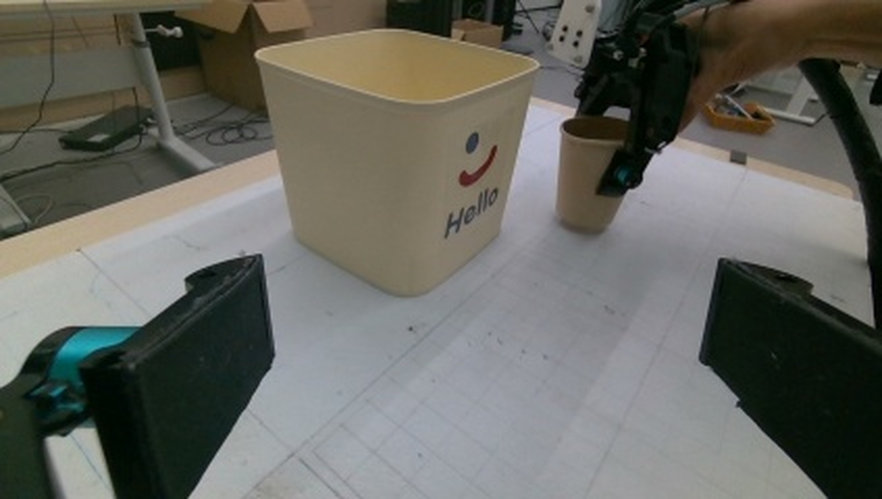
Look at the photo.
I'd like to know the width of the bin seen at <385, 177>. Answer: 17.7 cm
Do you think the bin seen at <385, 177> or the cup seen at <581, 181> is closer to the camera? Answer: the bin
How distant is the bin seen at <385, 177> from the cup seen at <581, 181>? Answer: 19.2 cm
